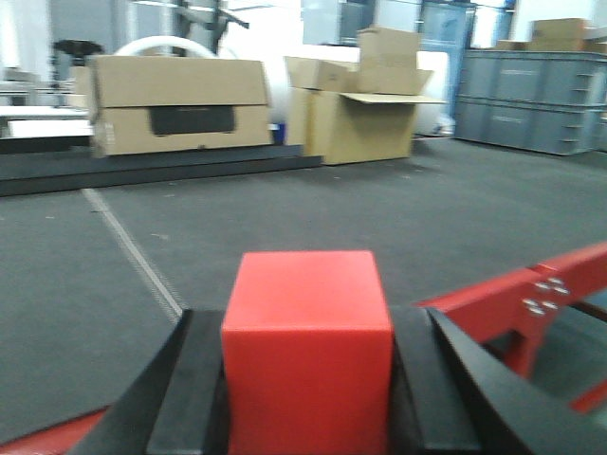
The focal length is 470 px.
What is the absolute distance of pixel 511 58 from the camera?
87.64 inches

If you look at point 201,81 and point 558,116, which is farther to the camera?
point 558,116

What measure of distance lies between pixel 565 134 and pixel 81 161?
199.5 centimetres

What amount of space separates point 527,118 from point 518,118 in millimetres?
46

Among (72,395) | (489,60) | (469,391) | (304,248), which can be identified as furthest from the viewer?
(489,60)

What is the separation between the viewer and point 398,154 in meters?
1.848

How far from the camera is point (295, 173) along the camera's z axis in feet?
4.951

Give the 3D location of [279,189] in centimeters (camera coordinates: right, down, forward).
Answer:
(-7.2, -6.4, 132.7)

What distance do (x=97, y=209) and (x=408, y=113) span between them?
47.47 inches

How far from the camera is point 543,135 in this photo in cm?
218.7

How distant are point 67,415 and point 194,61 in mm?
826

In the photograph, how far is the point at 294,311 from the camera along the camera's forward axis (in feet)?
0.314

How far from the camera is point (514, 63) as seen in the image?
2255 mm

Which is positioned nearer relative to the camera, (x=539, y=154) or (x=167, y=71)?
(x=167, y=71)

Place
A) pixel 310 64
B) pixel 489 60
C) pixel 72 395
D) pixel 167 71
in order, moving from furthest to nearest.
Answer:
pixel 489 60 → pixel 310 64 → pixel 167 71 → pixel 72 395

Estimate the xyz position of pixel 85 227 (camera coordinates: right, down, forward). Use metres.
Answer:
(-0.457, 0.035, 0.983)

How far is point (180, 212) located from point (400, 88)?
96.3cm

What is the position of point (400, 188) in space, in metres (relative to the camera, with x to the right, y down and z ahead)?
(0.289, -0.070, 1.405)

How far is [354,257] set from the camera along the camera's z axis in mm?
119

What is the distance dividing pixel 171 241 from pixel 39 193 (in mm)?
478

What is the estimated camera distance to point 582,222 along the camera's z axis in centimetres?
115.2

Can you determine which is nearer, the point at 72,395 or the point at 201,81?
the point at 72,395

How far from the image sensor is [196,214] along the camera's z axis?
108.6 centimetres
